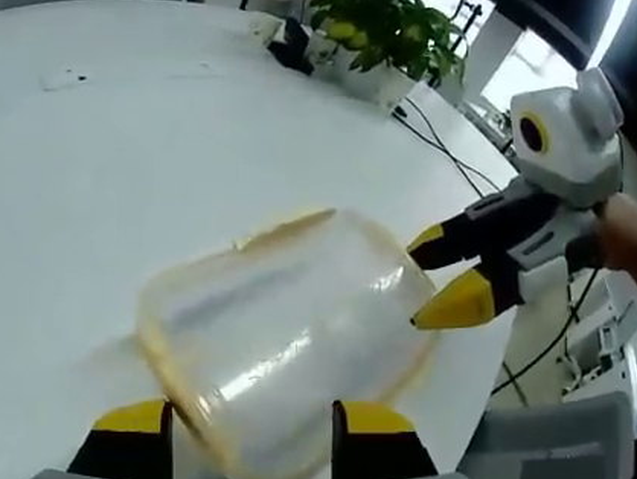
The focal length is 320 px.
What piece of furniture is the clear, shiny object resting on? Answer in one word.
Table

How far off is the spot at pixel [471, 148] from the potted green plant at [375, 22]? (in cm) Say it as you would aloud.
Sixty-five centimetres.

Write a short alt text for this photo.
A gripper with yellow-tipped fingers reaches toward a clear, shiny object with yellowish edges, while a second gripper is held on the right.

Find the distance between the potted green plant at [375, 22] and the camera. (in cm) Say it as you would aloud.
Fifty-five centimetres.

From the camera, how far is the spot at pixel [413, 98]? (in cm) Say it as you would aloud.
One hundred six centimetres.

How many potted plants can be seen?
There is one potted plant.

The spot at pixel [413, 98] and the spot at pixel [140, 412]: distance? (in cm) Say it as you would aloud.
One hundred twenty-one centimetres.

